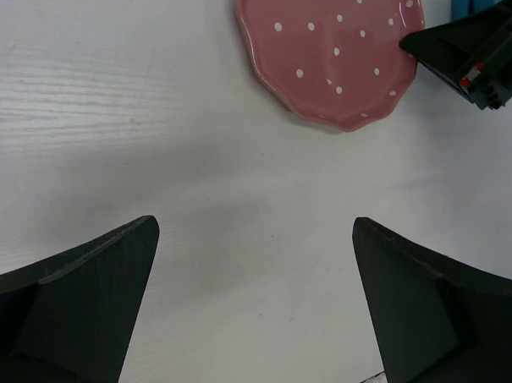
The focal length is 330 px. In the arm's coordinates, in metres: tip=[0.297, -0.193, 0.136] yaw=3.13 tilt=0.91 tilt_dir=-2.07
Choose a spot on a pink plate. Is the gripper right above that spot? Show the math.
Pink plate: at (330, 49)
Where the gripper would land: (180, 192)
Offset right in the picture ≈ 0.133 m
Offset up in the picture ≈ 0.121 m
Picture right, in the arm's axes = (cos(yaw), sin(yaw)) = (cos(3.13), sin(3.13)) = (-1.000, 0.012)
Picture up, in the arm's axes = (-sin(yaw), cos(yaw)) = (-0.012, -1.000)
Move = offset right · picture right + offset up · picture up = 0.133 · (-1.000, 0.012) + 0.121 · (-0.012, -1.000) = (-0.134, -0.119) m
New position = tip + move = (0.297, -0.193) + (-0.134, -0.119) = (0.163, -0.312) m
Distance to move = √((-0.134)² + (-0.119)²) = 0.179 m
Lined up (within 0.02 m)? 0.179 ≥ 0.02, so no
